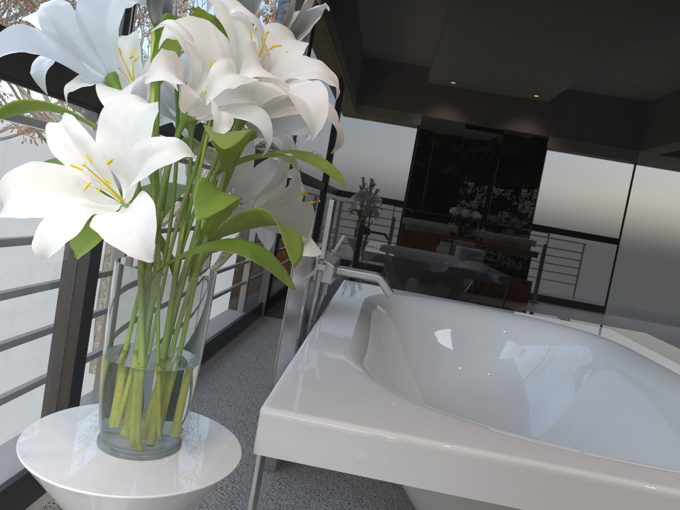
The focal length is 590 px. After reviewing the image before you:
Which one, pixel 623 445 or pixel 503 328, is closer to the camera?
pixel 623 445

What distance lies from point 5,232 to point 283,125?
1.54 m

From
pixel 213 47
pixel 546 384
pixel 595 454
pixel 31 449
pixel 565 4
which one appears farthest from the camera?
pixel 565 4

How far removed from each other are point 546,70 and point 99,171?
12.5 feet

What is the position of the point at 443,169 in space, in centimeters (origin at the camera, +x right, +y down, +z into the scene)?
(71, -55, 403)

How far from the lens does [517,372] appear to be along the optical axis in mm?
2643

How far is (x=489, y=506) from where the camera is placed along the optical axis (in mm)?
1241

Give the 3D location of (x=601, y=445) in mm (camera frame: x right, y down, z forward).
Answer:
(911, 685, 2048)

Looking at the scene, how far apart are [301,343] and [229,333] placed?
4.74ft

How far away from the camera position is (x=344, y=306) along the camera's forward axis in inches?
85.4

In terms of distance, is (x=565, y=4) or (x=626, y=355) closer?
(x=626, y=355)

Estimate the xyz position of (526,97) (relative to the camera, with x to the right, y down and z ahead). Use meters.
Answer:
(1.25, -1.02, 3.96)

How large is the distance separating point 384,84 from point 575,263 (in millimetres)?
1785

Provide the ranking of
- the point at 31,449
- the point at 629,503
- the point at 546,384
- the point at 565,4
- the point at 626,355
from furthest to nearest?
the point at 565,4 > the point at 546,384 > the point at 626,355 > the point at 629,503 > the point at 31,449

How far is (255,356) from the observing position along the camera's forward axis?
3.13 meters

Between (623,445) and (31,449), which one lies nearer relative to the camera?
(31,449)

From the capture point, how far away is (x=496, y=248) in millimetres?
4036

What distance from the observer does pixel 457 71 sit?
398 centimetres

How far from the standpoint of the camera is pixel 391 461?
100 centimetres

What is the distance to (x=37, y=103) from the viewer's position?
0.75 m

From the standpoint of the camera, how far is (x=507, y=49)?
3951 millimetres

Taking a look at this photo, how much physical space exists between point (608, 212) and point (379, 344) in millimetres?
2519

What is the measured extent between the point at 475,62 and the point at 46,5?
367 centimetres
